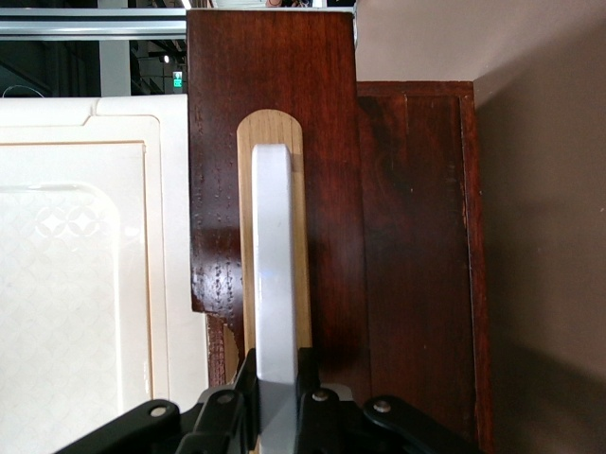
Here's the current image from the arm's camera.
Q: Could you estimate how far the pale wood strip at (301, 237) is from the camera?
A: 15.3 cm.
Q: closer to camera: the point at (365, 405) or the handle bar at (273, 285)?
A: The point at (365, 405).
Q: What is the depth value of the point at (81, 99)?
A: 26.9 cm.
